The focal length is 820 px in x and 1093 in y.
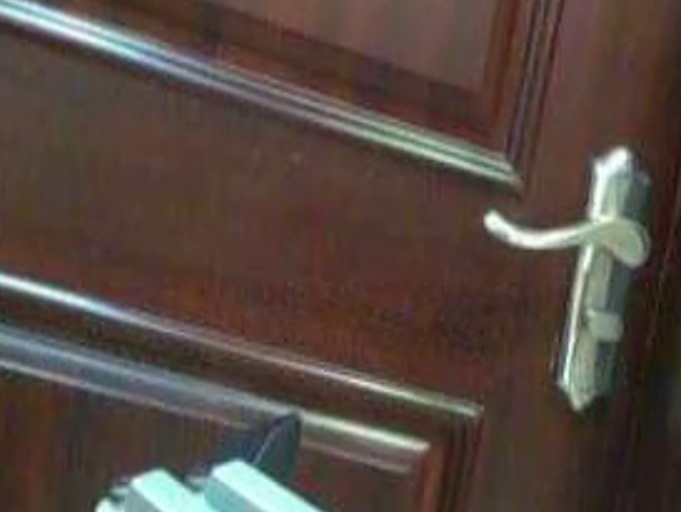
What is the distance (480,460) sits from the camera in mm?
598

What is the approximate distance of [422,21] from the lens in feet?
1.857

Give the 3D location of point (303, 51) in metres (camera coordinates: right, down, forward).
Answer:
(-0.024, -0.107, 0.566)

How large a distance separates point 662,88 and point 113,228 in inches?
15.64

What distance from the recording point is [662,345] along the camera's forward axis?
0.560 meters

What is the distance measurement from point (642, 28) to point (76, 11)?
0.397 m

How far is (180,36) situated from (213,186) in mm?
79

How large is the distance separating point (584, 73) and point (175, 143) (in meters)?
0.292

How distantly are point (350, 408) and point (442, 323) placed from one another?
8.0 cm

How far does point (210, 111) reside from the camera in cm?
56.7

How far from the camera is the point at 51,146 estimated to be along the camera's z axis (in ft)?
1.858

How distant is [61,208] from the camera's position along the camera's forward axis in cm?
57.1

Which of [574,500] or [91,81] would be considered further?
[574,500]

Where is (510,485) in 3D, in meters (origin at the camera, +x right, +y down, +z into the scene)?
(0.128, 0.128, 0.601)

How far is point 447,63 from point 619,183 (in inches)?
5.62

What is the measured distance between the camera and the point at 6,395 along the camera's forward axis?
58.3 centimetres

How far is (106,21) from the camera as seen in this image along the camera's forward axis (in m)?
0.560

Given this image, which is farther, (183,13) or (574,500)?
(574,500)

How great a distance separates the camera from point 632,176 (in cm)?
57.2

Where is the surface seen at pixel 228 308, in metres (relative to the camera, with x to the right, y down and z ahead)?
(-0.075, 0.026, 0.580)
